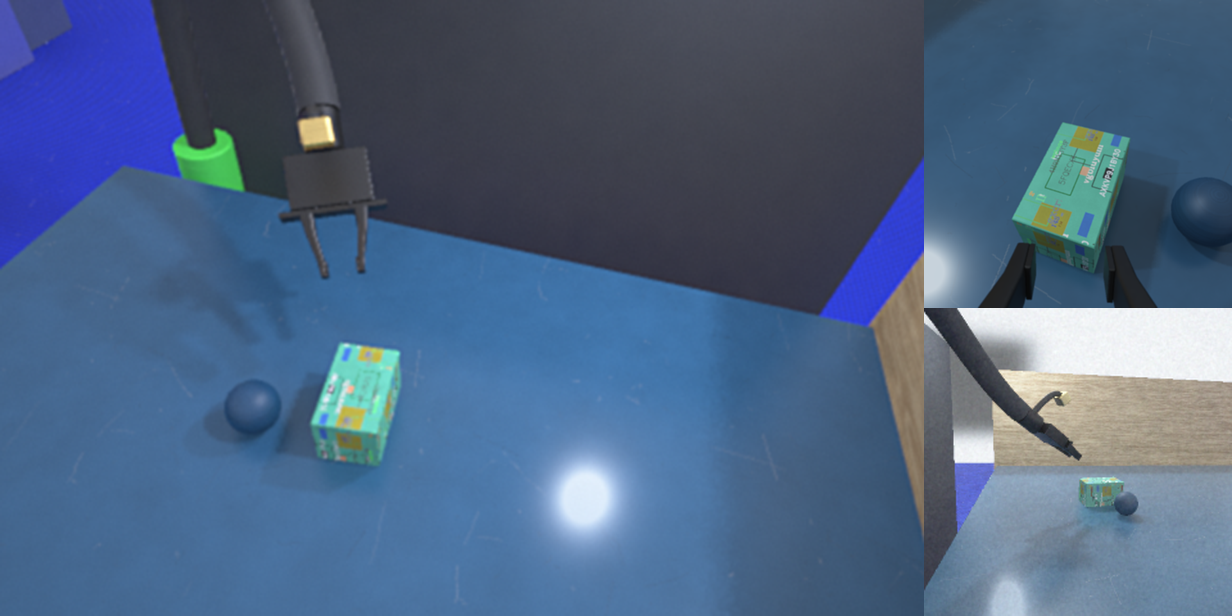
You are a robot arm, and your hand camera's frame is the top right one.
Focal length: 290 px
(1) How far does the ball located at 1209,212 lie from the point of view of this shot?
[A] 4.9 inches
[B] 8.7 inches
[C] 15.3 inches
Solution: [B]
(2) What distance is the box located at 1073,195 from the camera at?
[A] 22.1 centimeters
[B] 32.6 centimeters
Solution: [A]
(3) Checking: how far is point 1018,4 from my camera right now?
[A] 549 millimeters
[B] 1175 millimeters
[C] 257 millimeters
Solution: [A]
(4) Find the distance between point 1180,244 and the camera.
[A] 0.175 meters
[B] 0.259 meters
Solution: [B]
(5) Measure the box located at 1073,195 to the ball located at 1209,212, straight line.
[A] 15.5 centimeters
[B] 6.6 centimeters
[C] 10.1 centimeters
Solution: [C]
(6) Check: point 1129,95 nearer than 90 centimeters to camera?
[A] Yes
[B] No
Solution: [A]
